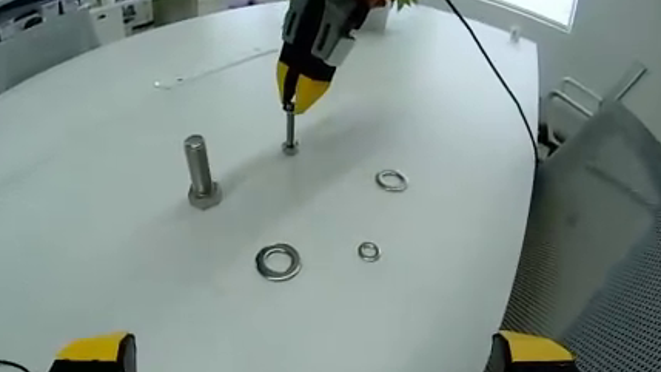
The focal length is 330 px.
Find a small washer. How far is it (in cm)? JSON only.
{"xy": [271, 250], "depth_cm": 25.8}
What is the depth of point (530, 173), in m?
0.369
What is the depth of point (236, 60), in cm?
62.3
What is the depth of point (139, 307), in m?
0.208
